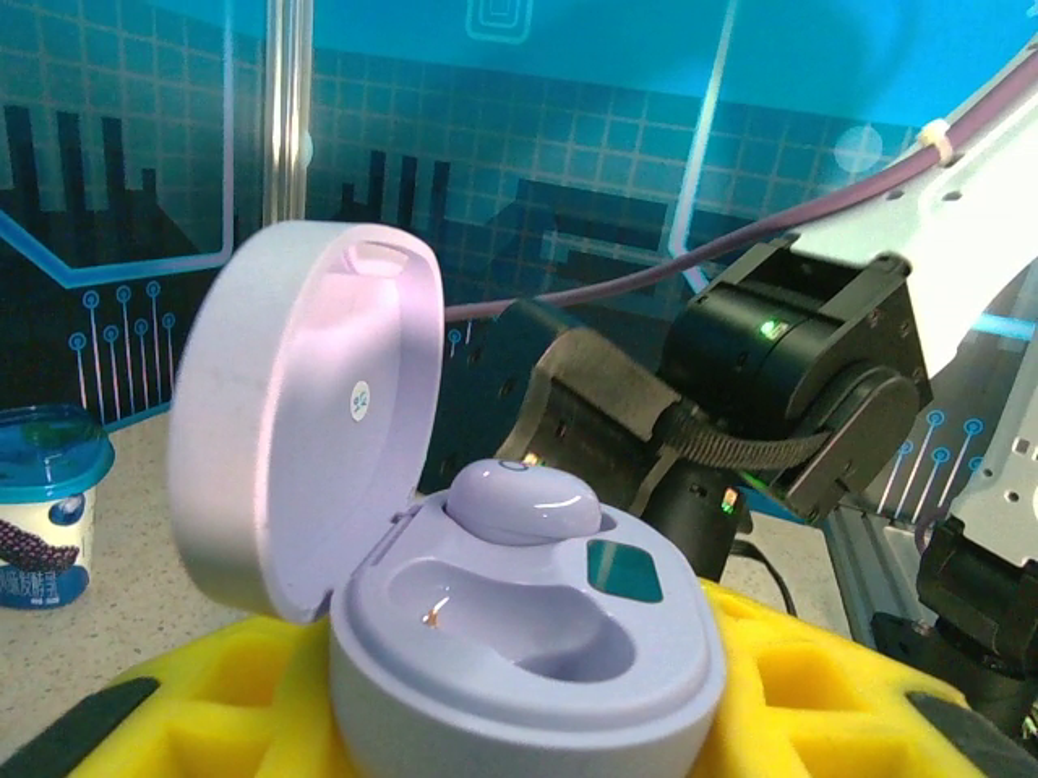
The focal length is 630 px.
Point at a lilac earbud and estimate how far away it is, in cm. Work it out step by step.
Position in the image: (513, 503)
Endpoints: (447, 497), (601, 512)
Size in pixels = sqrt((601 - 447)^2 + (512 - 497)^2) = 155 px
Physical size: about 2.0 cm
Distance from the camera = focal length * physical size / size in pixels = 630 * 2.0 / 155 = 8.1 cm
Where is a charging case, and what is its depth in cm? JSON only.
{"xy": [568, 657], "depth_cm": 6.3}
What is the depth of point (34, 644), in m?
0.377
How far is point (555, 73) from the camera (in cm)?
69.0
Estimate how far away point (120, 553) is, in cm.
46.3
